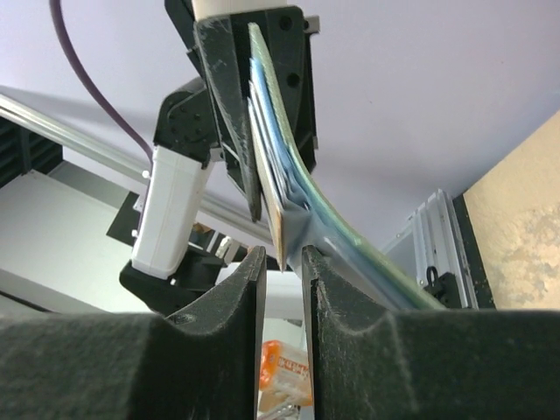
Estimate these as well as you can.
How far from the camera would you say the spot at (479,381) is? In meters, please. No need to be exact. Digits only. 0.03
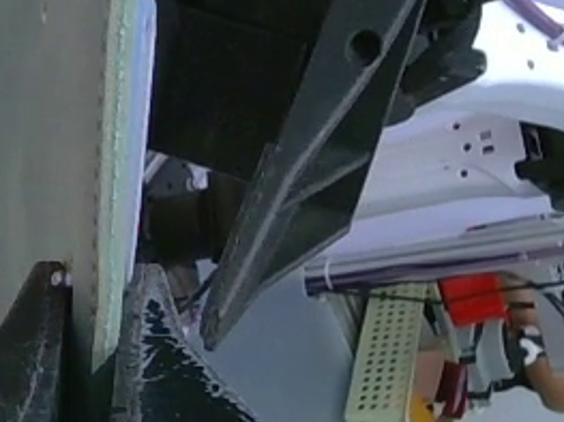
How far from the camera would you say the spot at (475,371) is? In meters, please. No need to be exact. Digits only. 1.65
